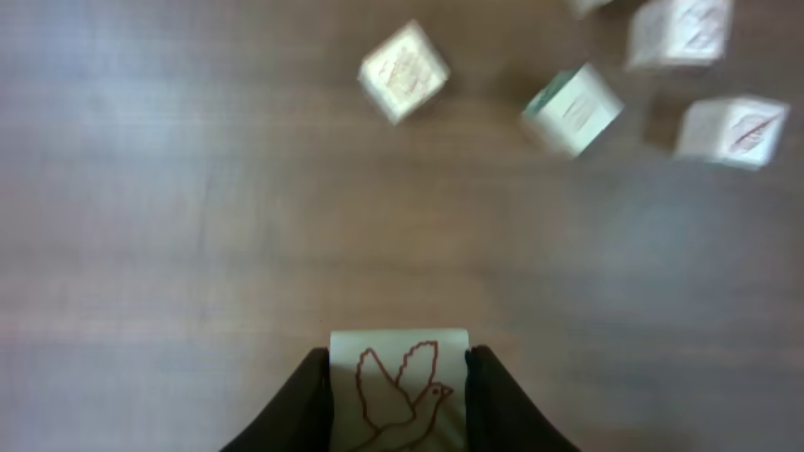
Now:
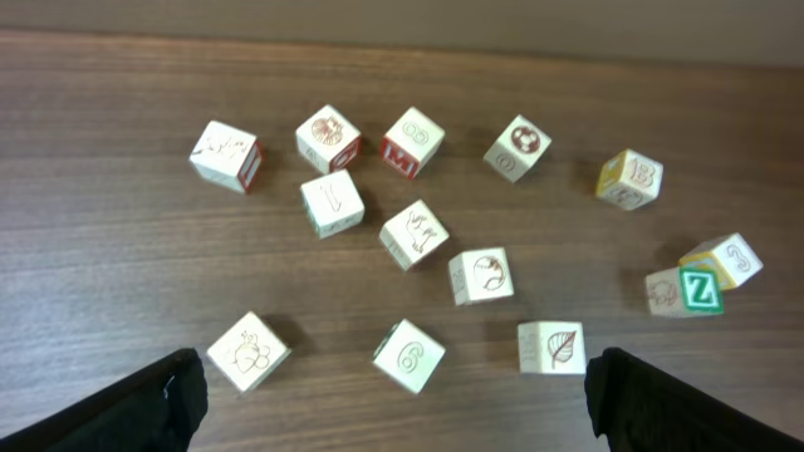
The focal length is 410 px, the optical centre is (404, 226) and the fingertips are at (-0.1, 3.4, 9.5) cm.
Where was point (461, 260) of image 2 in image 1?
[668, 3]
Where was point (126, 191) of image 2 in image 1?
out of view
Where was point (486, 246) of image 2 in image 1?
out of view
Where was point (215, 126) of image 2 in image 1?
out of view
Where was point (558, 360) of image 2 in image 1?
[740, 147]
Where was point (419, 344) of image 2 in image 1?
[593, 98]
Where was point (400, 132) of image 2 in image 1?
out of view
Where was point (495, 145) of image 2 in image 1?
out of view
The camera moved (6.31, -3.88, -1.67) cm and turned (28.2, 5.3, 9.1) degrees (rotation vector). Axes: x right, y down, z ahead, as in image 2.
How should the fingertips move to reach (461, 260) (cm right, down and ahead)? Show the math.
In image 1: (668, 3)
Lens distortion: small
With the camera's turn undone = (668, 3) rotated by (-28.2, -5.3, -9.1) degrees = (569, 199)
Shift in x = 569 - 461 = 108 px
Pixels from centre = 569 - 404 = 165 px
Depth = (focal length * move right - pixels from centre * move ahead) / shift = (410 * 6.31 - 165 * (-1.67)) / 108 = (2587.1 - (-275.55)) / 108 = 2862.65 / 108 = 26.5 cm
Right of the camera = (x - centre x) * depth / focal length = (461 - 404) * 26.5 / 410 = 3.7 cm
Down from the camera = (y - centre y) * depth / focal length = (260 - 226) * 26.5 / 410 = 2.2 cm
Offset = (right, down, depth) - fingertips = (3.7, 2.2, 26.5) - (-0.1, 3.4, 9.5) = (3.8, -1.2, 17.0) cm
Would the fingertips close on that exact spot? no
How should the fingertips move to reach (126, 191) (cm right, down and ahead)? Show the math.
In image 1: out of view, so can't triangulate
Depth by eye: about 26.5 cm
Right of the camera: about -18.2 cm
Down from the camera: about -2.3 cm
Offset = (right, down, depth) - fingertips = (-18.2, -2.3, 26.5) - (-0.1, 3.4, 9.5) = (-18.1, -5.7, 17.0) cm
Would the fingertips close on that exact spot? no
